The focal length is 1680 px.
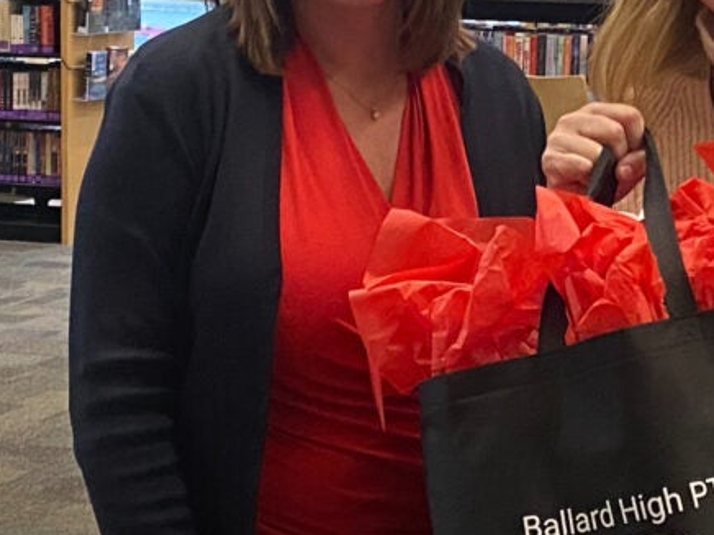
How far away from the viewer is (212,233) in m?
1.43

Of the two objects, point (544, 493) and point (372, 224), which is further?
point (372, 224)

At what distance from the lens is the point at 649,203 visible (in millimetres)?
1158

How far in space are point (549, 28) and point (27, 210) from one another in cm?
385

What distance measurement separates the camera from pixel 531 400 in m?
1.12

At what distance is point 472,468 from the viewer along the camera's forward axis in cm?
112

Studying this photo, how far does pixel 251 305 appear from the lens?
1.42 meters

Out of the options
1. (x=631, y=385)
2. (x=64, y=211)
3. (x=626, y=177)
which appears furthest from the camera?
(x=64, y=211)

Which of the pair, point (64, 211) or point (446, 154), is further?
point (64, 211)

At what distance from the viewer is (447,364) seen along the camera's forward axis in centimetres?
115

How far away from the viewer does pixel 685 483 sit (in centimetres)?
109

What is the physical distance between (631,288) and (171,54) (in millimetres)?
522

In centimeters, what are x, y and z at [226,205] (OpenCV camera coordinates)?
(-11, -5, 143)

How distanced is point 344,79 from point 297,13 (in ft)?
0.24

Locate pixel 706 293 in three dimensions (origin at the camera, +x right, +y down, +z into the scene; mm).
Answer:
(238, 19, 1137)

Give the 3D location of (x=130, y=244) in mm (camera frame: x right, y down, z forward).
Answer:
(-185, -19, 1410)

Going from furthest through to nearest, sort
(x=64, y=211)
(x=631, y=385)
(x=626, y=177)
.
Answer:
(x=64, y=211)
(x=626, y=177)
(x=631, y=385)

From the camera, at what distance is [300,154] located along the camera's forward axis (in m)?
1.47

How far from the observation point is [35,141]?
28.7 ft

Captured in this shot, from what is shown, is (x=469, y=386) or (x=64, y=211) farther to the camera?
(x=64, y=211)

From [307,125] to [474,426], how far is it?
45cm

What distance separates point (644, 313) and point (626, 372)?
0.04 meters

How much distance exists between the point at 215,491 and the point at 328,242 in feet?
0.76
